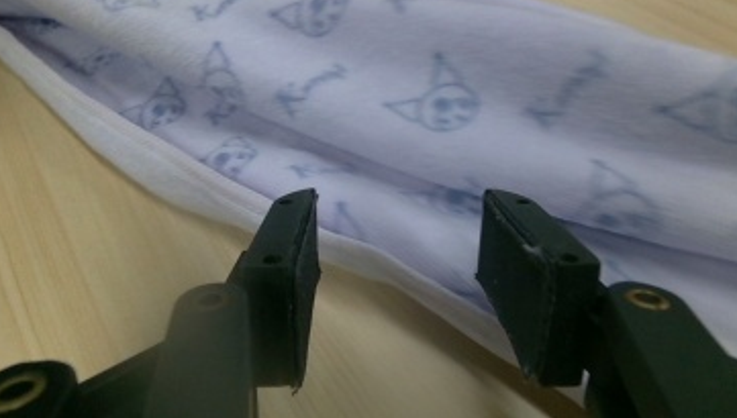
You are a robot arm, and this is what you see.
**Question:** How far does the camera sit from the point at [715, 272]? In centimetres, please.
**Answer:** 10.0

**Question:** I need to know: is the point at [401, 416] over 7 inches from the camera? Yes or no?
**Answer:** No

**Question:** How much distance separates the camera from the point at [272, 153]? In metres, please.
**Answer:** 0.160

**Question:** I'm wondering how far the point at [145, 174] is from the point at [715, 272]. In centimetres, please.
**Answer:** 17.9

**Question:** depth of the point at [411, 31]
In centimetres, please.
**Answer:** 14.6

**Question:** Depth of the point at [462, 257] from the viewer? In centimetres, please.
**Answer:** 11.5

